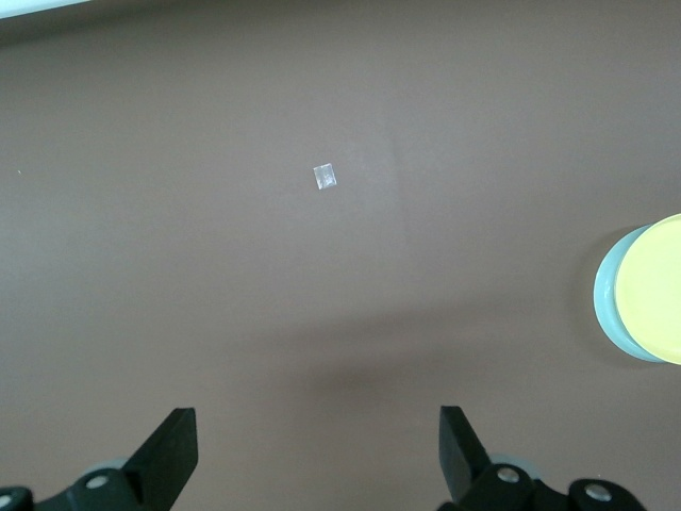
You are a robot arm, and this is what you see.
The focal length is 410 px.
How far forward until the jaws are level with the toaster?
There isn't a toaster in this view.
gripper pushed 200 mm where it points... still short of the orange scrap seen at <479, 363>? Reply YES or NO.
I'd need a view that shows the orange scrap, and this one doesn't.
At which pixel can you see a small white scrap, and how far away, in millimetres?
<327, 177>, 538 mm
